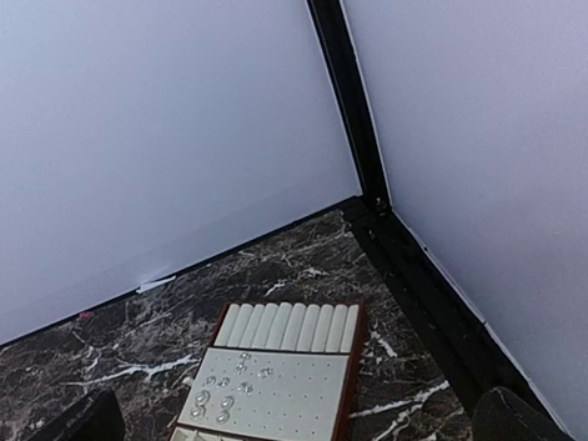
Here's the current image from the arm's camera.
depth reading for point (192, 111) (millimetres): 488
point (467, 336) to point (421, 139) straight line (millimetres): 197
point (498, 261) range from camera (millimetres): 337
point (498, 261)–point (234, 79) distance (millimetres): 349
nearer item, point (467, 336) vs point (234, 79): point (467, 336)
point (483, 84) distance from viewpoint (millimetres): 256
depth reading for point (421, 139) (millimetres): 404
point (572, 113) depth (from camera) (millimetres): 184
